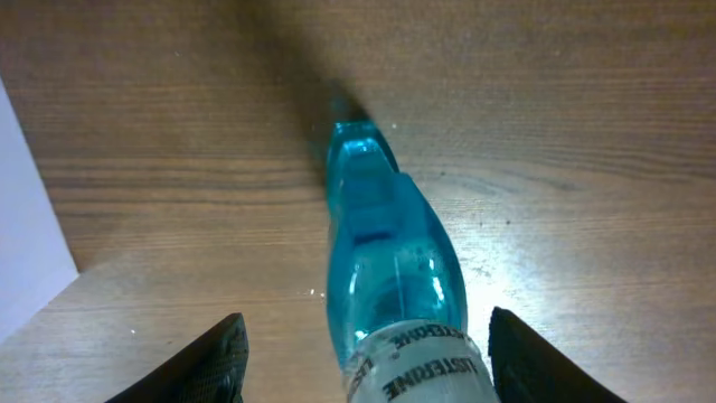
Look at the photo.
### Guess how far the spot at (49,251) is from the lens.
Approximately 20.9 cm.

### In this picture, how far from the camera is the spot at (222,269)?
Approximately 23.7 cm.

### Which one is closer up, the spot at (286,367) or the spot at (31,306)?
The spot at (31,306).

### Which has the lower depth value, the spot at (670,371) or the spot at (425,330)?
The spot at (425,330).

